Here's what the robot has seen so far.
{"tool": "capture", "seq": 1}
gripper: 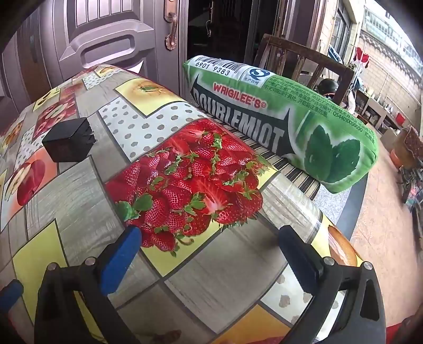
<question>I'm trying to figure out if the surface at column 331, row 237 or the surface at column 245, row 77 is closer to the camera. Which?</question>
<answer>the surface at column 331, row 237</answer>
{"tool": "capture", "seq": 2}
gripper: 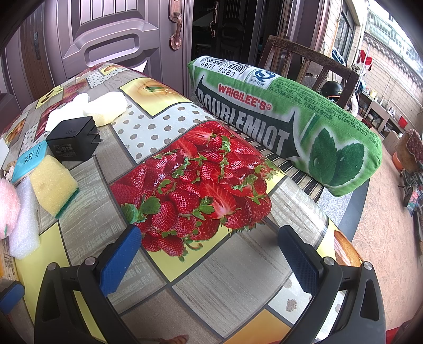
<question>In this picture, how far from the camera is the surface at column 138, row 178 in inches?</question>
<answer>about 5.1 inches</answer>
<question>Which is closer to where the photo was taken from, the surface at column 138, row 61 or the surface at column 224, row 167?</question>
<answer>the surface at column 224, row 167</answer>
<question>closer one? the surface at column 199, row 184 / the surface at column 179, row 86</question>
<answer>the surface at column 199, row 184</answer>
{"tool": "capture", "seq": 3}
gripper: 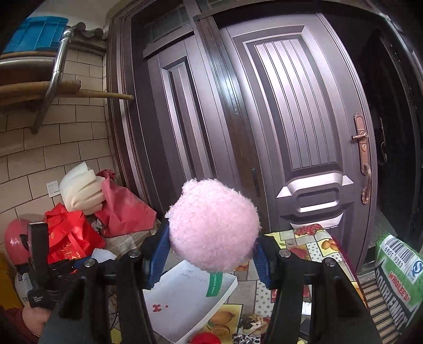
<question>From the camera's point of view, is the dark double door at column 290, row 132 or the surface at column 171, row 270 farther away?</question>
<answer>the dark double door at column 290, row 132</answer>
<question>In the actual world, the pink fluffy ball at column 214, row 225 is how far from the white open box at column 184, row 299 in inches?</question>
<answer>about 18.1 inches</answer>
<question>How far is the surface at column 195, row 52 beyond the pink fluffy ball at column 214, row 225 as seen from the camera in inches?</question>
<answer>about 25.9 inches</answer>
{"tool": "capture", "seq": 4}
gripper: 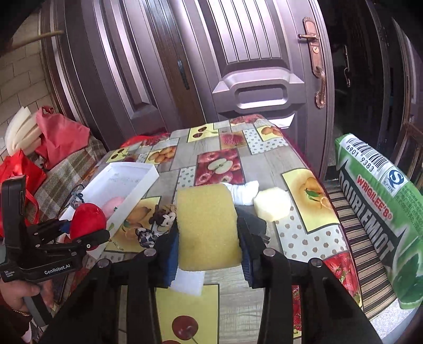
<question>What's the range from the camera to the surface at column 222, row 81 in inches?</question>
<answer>about 26.7 inches</answer>
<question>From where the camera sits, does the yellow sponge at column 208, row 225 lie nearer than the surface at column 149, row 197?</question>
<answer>yes</answer>
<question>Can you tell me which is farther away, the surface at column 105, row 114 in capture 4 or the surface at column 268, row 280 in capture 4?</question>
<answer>the surface at column 105, row 114 in capture 4</answer>
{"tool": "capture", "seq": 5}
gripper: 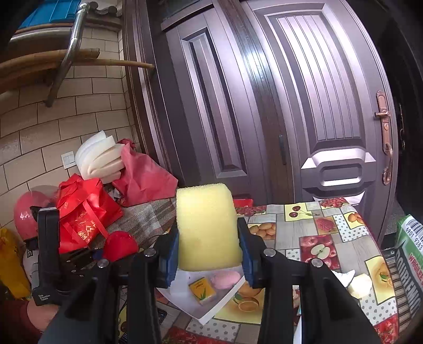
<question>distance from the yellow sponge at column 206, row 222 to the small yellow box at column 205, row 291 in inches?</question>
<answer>about 11.9 inches</answer>
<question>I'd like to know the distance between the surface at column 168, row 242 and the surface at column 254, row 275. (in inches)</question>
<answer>about 2.0 inches</answer>
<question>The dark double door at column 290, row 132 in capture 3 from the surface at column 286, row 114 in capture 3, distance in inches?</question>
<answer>about 3.6 inches</answer>
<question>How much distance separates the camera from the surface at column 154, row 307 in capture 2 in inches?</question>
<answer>about 2.9 inches</answer>
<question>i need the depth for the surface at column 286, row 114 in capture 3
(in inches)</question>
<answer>about 28.0 inches</answer>
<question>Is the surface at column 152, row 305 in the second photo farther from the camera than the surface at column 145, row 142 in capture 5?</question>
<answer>no</answer>
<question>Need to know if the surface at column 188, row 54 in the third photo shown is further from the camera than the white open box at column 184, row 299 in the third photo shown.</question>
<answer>yes</answer>
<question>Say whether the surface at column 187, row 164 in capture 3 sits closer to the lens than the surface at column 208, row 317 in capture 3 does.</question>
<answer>no</answer>
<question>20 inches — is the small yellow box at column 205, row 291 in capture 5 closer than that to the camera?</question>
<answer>yes</answer>
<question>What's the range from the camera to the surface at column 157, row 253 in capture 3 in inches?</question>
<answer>about 3.1 inches</answer>
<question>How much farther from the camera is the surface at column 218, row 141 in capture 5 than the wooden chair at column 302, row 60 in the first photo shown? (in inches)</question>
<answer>22.2 inches</answer>
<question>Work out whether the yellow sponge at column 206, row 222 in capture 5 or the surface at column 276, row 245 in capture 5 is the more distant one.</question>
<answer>the surface at column 276, row 245 in capture 5</answer>
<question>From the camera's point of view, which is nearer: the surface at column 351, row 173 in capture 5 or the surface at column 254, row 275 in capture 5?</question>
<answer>the surface at column 254, row 275 in capture 5</answer>
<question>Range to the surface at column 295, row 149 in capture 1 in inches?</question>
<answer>about 13.4 inches</answer>
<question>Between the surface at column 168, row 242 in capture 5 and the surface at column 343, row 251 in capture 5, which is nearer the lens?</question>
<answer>the surface at column 168, row 242 in capture 5</answer>
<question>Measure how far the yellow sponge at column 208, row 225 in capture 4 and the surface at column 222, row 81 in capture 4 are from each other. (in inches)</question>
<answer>about 30.1 inches</answer>
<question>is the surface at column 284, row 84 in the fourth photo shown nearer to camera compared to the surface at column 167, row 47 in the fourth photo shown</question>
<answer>no</answer>
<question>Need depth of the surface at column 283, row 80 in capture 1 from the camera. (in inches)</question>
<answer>about 12.1 inches</answer>
